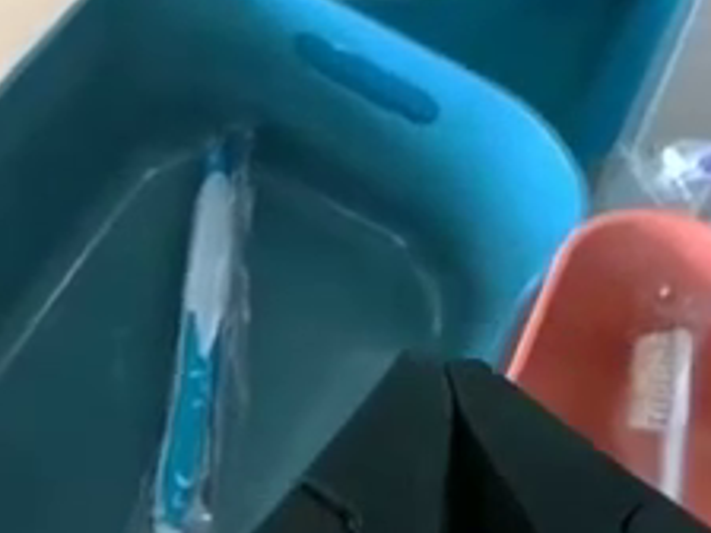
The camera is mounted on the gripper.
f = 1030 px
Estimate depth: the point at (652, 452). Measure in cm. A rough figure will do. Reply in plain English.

From the lens, the point at (652, 452) is about 28 centimeters away.

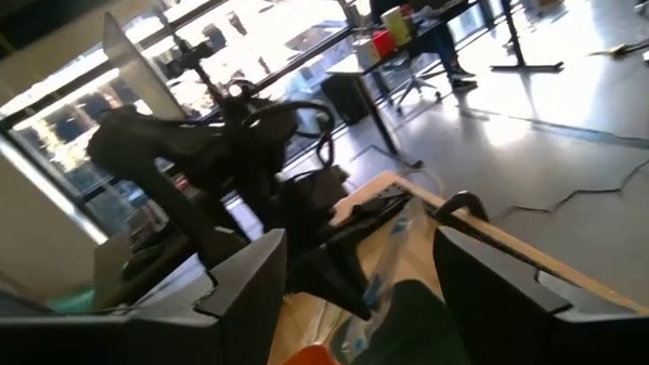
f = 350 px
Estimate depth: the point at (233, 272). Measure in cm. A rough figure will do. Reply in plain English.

From the lens, the point at (233, 272) is about 7 centimeters away.

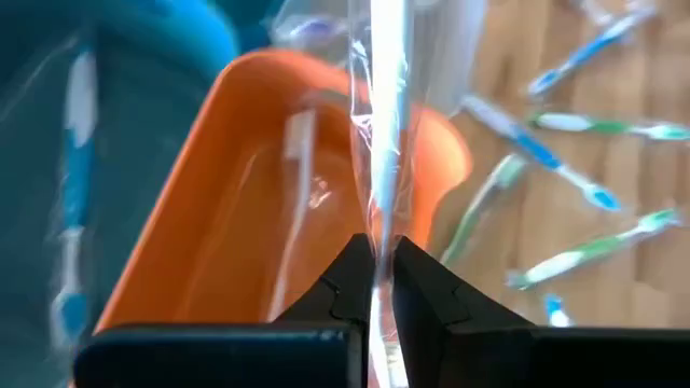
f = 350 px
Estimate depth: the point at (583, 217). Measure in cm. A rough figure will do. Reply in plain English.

From the lens, the point at (583, 217) is about 31 centimeters away.

